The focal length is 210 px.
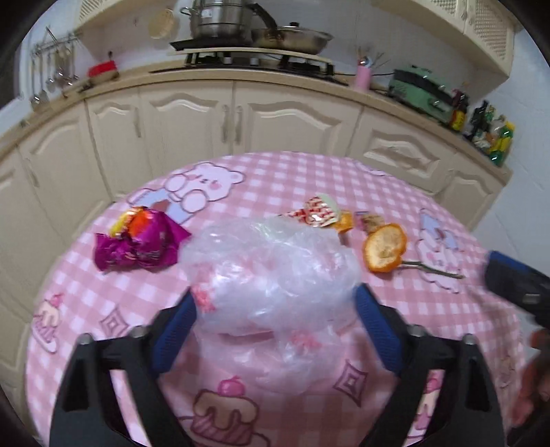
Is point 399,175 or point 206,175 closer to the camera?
point 206,175

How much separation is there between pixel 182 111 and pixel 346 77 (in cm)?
79.7

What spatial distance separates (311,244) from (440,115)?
2.883 ft

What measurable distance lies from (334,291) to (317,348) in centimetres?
3.4

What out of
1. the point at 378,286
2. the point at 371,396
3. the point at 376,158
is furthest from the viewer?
the point at 376,158

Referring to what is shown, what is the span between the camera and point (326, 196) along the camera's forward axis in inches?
8.10

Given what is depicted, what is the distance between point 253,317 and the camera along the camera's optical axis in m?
0.095

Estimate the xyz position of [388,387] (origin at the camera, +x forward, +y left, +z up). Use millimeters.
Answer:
(97, -74, -105)

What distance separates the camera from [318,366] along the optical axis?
10.2 cm

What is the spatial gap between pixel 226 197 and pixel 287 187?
6.7 cm

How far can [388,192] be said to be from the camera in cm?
25.6

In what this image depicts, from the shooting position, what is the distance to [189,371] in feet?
0.310

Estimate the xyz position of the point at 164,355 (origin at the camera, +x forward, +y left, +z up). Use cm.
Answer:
(6.4, 4.4, -4.9)

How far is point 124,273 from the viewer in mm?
128

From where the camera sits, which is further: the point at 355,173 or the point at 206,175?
the point at 355,173

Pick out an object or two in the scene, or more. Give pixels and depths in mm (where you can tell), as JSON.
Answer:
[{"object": "pink checked cloth", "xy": [292, 179], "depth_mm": 239}, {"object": "small nut shell", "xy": [370, 220], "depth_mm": 191}, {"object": "red-and-white wrapper", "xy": [319, 213], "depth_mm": 183}, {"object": "purple wrapper", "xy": [137, 244], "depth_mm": 119}, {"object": "crumpled clear plastic bag", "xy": [268, 275]}, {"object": "orange peel", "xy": [384, 248], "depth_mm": 154}]

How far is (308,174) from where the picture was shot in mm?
253

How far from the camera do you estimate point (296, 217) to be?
178mm
